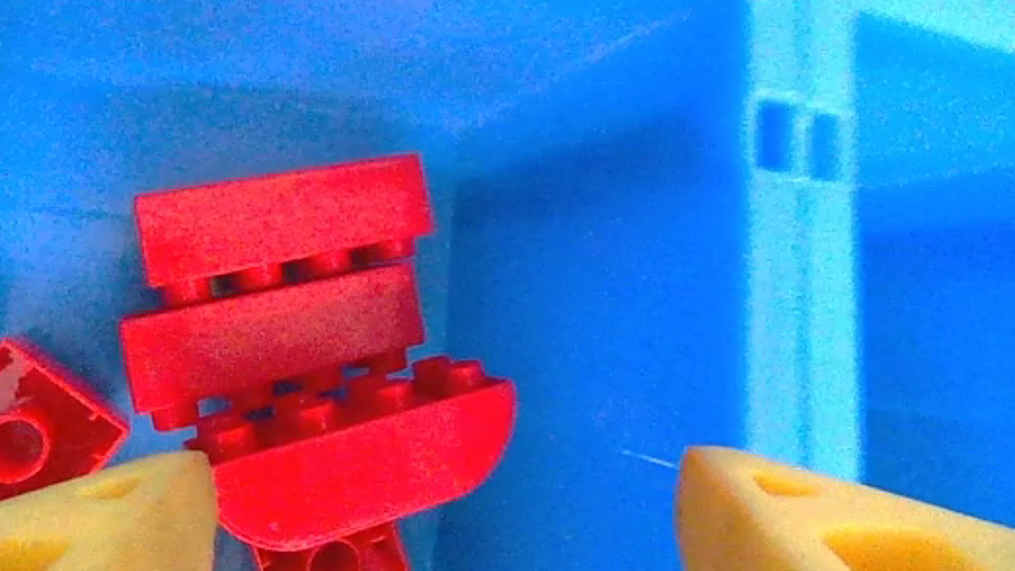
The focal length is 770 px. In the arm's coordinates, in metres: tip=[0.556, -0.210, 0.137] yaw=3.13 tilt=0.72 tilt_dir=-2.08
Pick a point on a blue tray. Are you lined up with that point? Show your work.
Blue tray: pixel (579, 30)
Spot straight below the gripper: (332, 441)
Gap right in the picture ~ 0.038 m
Gap up in the picture ~ 0.074 m
Picture right, in the arm's axes = (cos(yaw), sin(yaw)) = (cos(3.13), sin(3.13)) = (-1.000, 0.012)
Picture up, in the arm's axes = (-sin(yaw), cos(yaw)) = (-0.012, -1.000)
Move = gap right * picture right + gap up * picture up = 0.038 * (-1.000, 0.012) + 0.074 * (-0.012, -1.000) = (-0.039, -0.074) m
New position = tip + move = (0.556, -0.210) + (-0.039, -0.074) = (0.517, -0.284) m
Length of the move = sqrt((-0.039)**2 + (-0.074)**2) = 0.084 m
Lined up (within 0.02 m)? 0.084 >= 0.02, so no
